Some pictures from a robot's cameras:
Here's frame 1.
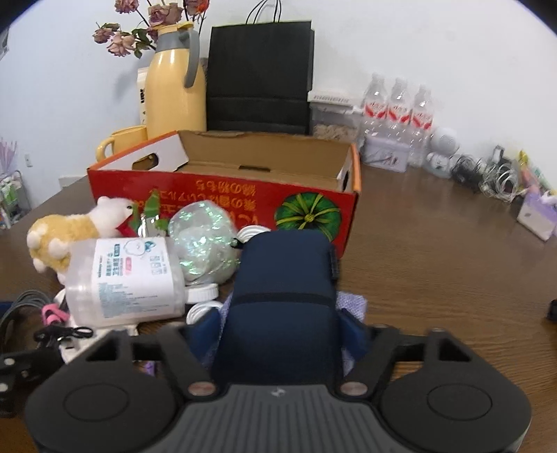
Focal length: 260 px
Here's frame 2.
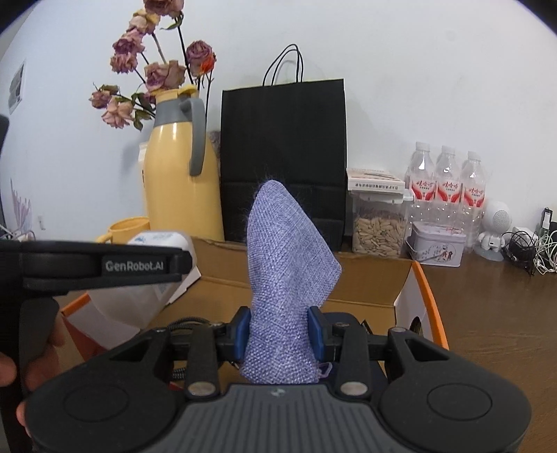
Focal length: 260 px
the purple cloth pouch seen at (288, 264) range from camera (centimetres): 13
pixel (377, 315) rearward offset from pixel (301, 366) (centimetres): 19
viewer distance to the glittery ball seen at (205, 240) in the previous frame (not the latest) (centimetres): 18
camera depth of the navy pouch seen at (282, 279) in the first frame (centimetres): 16
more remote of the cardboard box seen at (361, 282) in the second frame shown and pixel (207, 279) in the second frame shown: pixel (207, 279) in the second frame shown
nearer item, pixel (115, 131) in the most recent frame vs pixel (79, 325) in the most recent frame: pixel (79, 325) in the most recent frame
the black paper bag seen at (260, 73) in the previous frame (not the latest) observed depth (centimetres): 50
